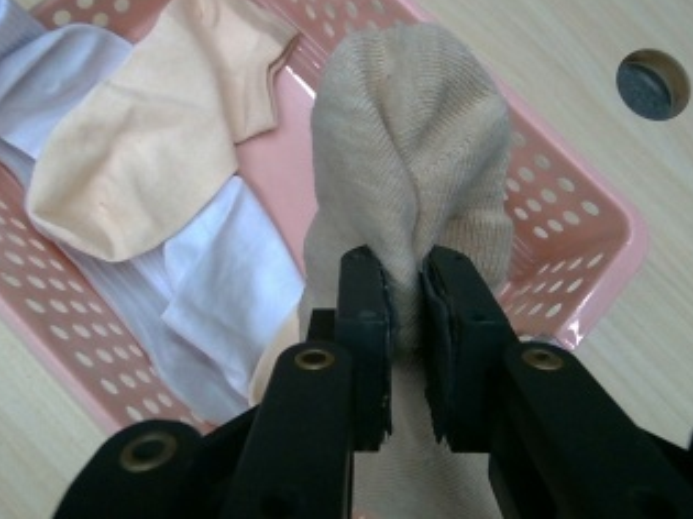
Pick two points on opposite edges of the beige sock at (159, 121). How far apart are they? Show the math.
Actual size ≈ 7.8 cm
Opposite edges: (111, 77), (224, 181)
Size in pixels = √((224 − 111)² + (181 − 77)²) = 154 px
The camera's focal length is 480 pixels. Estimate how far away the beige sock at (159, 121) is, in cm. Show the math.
Distance from the camera = focal length × actual size ÷ size in pixels = 480 × 7.8 ÷ 154 = 24.3 cm
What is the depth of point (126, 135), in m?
0.249
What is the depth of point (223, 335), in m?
0.236
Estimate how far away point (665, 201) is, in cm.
29.3
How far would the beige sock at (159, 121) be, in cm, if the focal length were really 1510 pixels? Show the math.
Distance from the camera = focal length × actual size ÷ size in pixels = 1510 × 7.8 ÷ 154 = 76.5 cm
